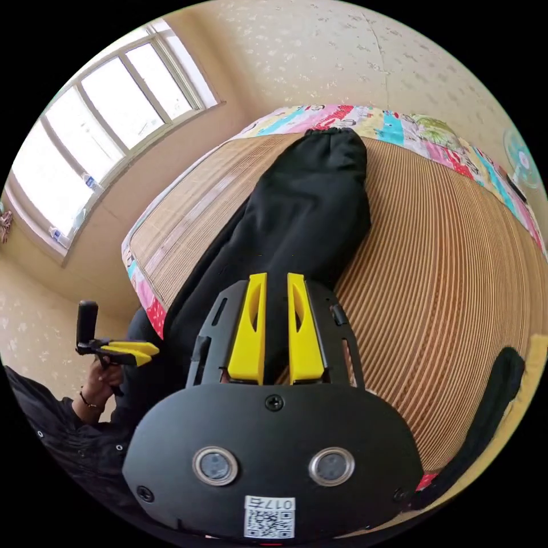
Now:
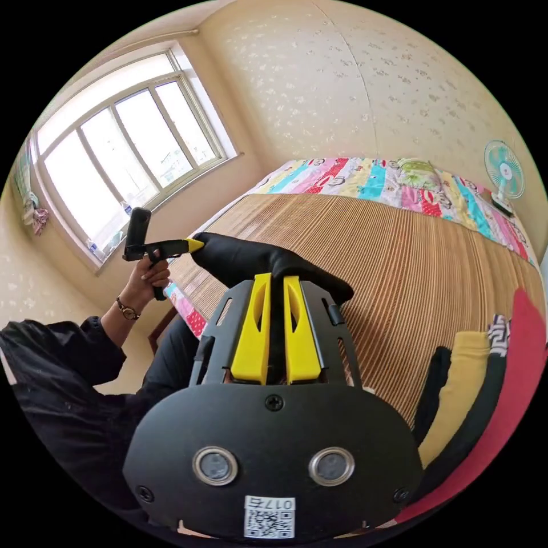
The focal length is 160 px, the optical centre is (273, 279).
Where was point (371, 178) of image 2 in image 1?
[387, 125]
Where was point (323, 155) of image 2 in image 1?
[322, 101]
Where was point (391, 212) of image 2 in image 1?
[422, 163]
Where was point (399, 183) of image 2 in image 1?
[419, 136]
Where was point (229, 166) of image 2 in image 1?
[207, 116]
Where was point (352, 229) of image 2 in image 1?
[384, 172]
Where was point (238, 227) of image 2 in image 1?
[216, 175]
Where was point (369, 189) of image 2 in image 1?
[388, 134]
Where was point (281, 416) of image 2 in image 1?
on the gripper
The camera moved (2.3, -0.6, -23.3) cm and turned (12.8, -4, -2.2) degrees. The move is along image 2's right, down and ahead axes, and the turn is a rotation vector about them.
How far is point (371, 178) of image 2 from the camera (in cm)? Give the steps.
In image 1: (387, 125)
Lens distortion: too large to triangulate
Estimated depth ≈ 83.3 cm
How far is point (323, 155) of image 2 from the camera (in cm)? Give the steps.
In image 1: (322, 101)
Lens distortion: too large to triangulate
Estimated depth ≈ 131.9 cm
